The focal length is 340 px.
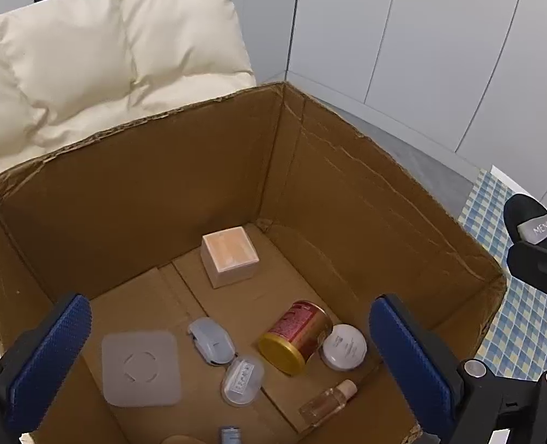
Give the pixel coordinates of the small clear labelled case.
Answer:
(243, 380)

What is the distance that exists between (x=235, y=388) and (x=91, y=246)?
0.20 m

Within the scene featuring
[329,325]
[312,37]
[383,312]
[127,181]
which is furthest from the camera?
[312,37]

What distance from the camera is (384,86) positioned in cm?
130.5

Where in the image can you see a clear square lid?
(141,369)

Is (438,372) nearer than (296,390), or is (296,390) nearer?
(438,372)

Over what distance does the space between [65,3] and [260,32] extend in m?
1.05

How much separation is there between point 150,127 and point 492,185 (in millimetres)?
624

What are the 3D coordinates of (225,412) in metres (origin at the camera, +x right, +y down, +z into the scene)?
(-0.043, 0.195, 0.299)

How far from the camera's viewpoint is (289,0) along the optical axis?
1.22 m

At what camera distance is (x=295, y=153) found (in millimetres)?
354

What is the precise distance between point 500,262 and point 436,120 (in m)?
1.01

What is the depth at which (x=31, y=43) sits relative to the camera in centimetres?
28.0

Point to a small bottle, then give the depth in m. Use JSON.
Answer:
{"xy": [327, 402], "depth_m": 0.309}

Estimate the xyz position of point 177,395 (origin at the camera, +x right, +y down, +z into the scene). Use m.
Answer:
(-0.088, 0.172, 0.287)

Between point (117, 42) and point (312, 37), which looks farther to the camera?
point (312, 37)

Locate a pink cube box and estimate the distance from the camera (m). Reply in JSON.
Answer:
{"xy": [230, 255], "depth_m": 0.370}

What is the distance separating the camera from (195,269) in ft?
1.31

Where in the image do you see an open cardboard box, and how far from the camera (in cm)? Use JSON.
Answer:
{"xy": [384, 181], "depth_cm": 27.9}

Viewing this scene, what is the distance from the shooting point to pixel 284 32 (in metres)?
1.34

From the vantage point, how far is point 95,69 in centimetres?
35.4

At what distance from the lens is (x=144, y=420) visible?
275 millimetres

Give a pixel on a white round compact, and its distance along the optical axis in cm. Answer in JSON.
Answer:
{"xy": [344, 347], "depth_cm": 35.8}
